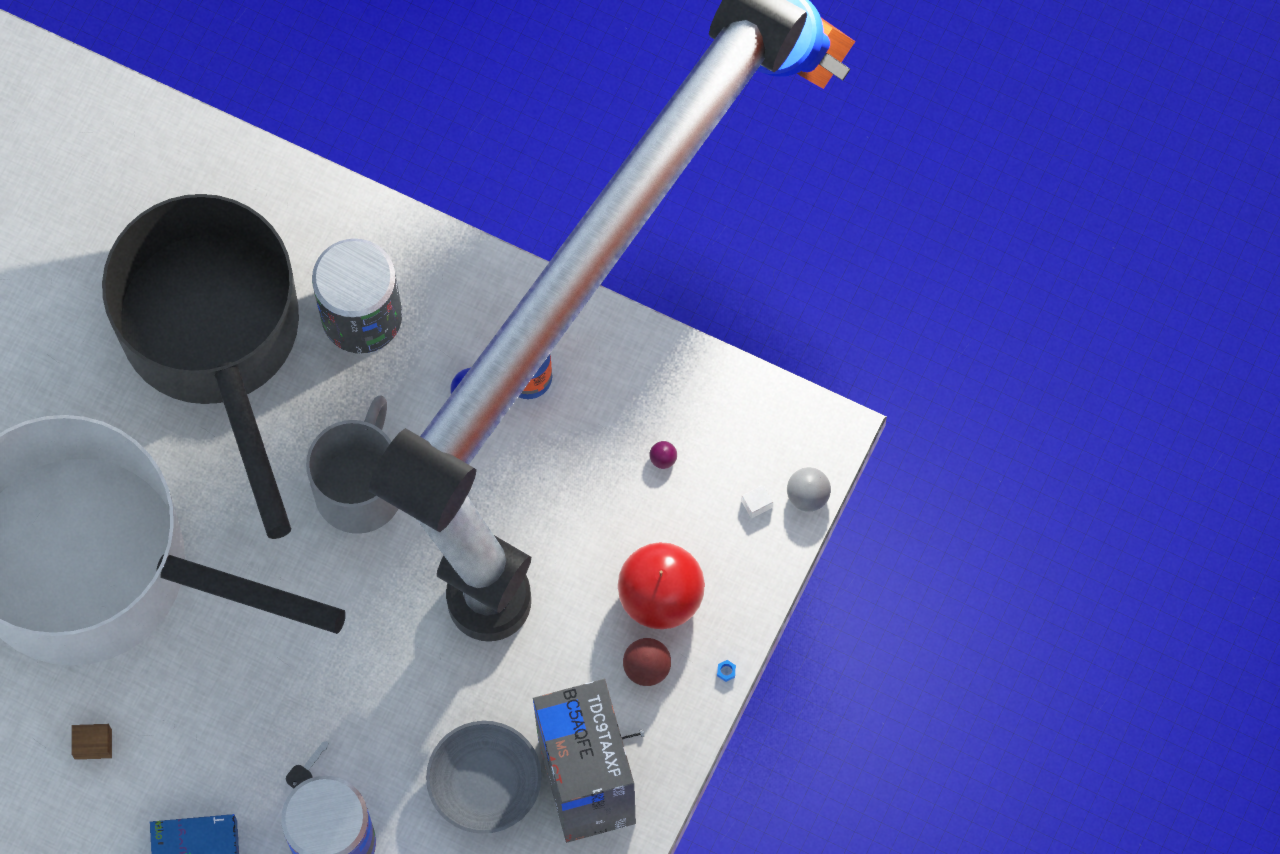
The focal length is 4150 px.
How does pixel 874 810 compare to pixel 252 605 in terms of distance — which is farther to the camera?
pixel 874 810

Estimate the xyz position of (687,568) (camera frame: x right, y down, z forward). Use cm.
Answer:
(4.2, 12.4, 364.3)

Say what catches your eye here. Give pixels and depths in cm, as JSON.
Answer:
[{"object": "block", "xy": [91, 741], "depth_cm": 364.2}, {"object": "key", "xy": [303, 771], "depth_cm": 365.3}]

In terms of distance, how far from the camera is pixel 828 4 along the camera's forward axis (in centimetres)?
477.0

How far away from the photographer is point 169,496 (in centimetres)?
361.4

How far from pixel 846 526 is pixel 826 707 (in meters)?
0.207

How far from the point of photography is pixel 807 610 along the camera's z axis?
455.3 cm

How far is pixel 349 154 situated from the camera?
471.8cm

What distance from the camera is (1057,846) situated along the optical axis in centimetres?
447.2

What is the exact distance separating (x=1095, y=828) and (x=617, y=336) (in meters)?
1.009

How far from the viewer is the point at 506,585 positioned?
3.559 metres

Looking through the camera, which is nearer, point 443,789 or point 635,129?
point 443,789

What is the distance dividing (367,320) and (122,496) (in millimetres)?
276

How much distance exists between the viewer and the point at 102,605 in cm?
369.9

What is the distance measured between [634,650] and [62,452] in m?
0.546

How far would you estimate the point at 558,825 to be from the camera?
11.944ft

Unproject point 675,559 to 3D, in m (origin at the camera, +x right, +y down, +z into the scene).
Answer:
(0.031, 0.116, 3.643)
